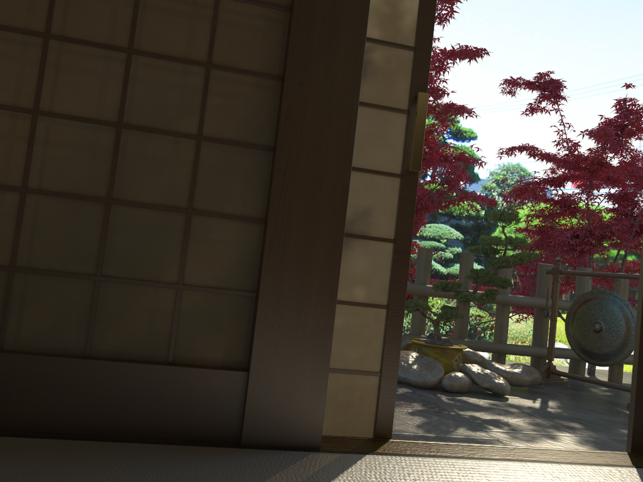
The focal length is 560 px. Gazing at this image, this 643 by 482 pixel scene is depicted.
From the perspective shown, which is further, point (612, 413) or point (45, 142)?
point (612, 413)

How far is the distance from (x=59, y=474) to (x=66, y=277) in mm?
627

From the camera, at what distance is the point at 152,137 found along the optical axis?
1834mm

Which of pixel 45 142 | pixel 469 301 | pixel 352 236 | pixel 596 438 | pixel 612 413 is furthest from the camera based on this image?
pixel 469 301

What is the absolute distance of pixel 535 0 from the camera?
8.94 m

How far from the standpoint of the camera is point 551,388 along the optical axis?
4389 mm

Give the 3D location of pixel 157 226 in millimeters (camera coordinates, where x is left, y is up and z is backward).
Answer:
(537, 48, -1827)

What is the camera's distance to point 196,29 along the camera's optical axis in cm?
188

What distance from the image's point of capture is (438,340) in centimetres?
416

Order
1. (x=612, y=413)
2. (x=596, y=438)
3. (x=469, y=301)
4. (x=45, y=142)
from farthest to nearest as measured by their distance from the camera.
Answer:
(x=469, y=301), (x=612, y=413), (x=596, y=438), (x=45, y=142)

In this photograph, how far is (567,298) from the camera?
855cm

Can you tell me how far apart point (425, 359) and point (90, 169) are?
9.18 ft

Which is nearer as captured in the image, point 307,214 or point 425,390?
point 307,214

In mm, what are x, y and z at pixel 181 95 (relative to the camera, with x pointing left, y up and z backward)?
(469, 485, -1859)

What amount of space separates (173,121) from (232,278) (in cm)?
56

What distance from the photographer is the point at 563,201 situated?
690cm

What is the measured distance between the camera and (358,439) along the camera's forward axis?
2.00 metres

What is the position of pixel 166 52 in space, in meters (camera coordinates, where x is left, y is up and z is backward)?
(0.52, 0.63, -1.85)

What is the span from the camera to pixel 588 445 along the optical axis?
2695 millimetres

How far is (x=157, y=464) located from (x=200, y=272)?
2.00 ft

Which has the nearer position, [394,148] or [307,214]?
[307,214]

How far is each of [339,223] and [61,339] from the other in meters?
0.96

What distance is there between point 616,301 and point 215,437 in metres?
3.53
